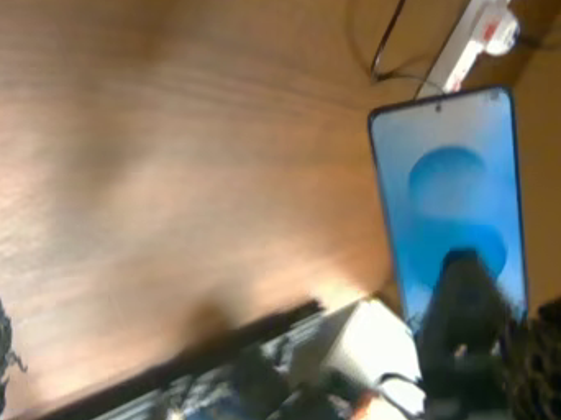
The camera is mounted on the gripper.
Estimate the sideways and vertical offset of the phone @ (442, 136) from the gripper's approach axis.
Shift 10.2 cm to the right and 5.5 cm down.
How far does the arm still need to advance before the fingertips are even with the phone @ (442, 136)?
21.2 cm or so.
